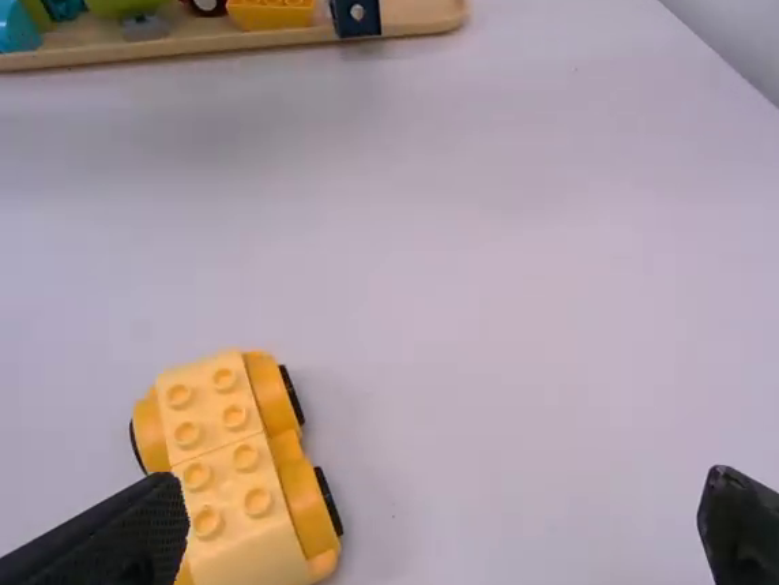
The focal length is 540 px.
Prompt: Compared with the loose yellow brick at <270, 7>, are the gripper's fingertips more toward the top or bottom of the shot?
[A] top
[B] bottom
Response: [B]

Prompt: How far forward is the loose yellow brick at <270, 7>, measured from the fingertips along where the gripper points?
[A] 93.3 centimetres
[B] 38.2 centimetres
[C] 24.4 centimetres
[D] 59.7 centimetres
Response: [B]

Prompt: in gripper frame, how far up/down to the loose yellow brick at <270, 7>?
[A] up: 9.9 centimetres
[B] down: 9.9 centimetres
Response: [A]

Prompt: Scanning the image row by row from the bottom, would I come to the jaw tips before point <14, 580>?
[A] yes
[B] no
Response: [B]

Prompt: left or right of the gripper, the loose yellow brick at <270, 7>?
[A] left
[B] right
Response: [A]

